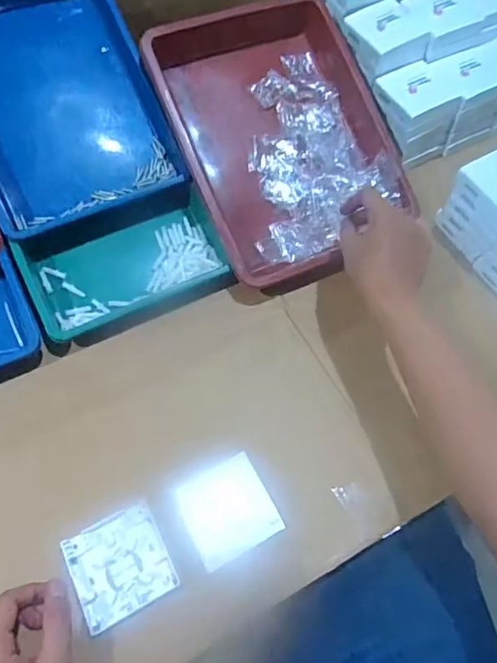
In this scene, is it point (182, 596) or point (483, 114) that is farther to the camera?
point (483, 114)

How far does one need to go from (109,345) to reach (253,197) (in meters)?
0.27

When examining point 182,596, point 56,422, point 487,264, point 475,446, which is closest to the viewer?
point 475,446

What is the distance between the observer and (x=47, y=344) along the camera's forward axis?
0.58 m

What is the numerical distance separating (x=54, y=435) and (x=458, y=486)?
425 mm

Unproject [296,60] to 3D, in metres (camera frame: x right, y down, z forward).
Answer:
(0.066, -0.374, 0.680)

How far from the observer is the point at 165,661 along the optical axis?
464 millimetres

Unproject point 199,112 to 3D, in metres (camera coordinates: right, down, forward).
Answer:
(-0.064, -0.287, 0.648)

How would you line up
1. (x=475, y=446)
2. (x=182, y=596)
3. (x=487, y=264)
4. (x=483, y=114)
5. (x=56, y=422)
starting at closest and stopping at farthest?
(x=475, y=446)
(x=182, y=596)
(x=56, y=422)
(x=487, y=264)
(x=483, y=114)

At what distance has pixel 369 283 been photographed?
0.51 m

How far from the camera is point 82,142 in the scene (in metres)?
0.66

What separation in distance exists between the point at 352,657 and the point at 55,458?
36.0 centimetres

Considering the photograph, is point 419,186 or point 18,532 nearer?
point 18,532

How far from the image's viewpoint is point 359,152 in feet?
2.25

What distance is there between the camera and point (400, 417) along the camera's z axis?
574mm

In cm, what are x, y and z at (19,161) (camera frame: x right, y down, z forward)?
(-28.3, -21.1, 61.3)

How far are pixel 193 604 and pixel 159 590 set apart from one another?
0.04 m

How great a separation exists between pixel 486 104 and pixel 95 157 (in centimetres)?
54.1

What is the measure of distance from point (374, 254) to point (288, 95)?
1.002 feet

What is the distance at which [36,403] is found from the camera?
57.1 centimetres

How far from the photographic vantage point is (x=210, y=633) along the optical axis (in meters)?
0.48

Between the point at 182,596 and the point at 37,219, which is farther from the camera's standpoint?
the point at 37,219

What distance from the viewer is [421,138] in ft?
2.27
